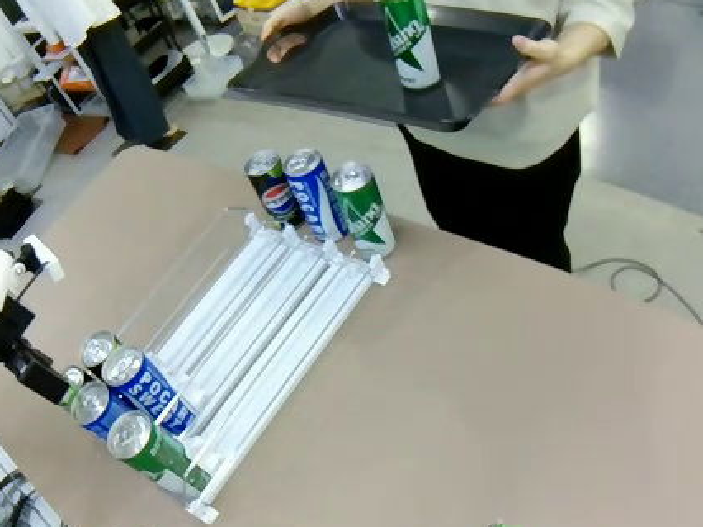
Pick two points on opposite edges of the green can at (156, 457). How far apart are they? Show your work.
Physical size ≈ 4.6 cm
Opposite edges: (144, 472), (173, 438)
Size in the image = √((173 - 144)² + (472 - 438)²) = 45 px
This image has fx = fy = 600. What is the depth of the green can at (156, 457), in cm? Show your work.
Distance from the camera = focal length · physical size / size in the image = 600 · 4.6 / 45 = 61.3 cm
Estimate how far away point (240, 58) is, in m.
2.992
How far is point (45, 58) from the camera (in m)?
2.954
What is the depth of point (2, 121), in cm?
323.3
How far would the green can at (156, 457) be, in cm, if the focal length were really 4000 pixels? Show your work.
Distance from the camera = focal length · physical size / size in the image = 4000 · 4.6 / 45 = 408.9 cm
